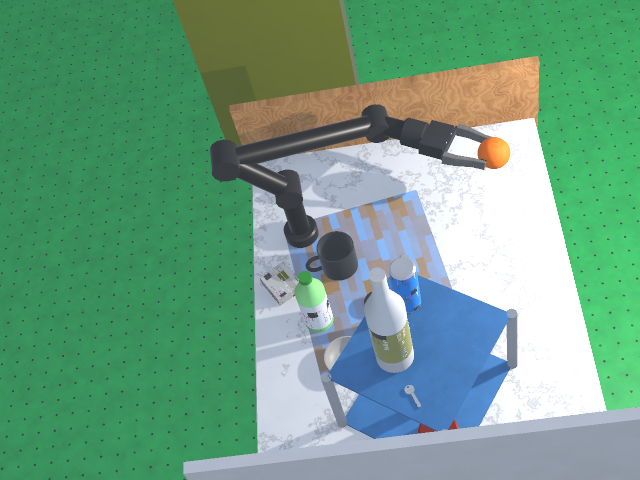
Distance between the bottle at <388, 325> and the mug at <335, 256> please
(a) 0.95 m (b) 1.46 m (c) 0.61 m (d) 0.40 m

c

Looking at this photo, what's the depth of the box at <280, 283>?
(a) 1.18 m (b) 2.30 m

b

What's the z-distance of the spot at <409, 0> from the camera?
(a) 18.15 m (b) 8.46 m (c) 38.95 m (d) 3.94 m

d

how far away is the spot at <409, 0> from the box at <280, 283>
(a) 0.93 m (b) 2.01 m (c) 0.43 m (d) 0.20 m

b

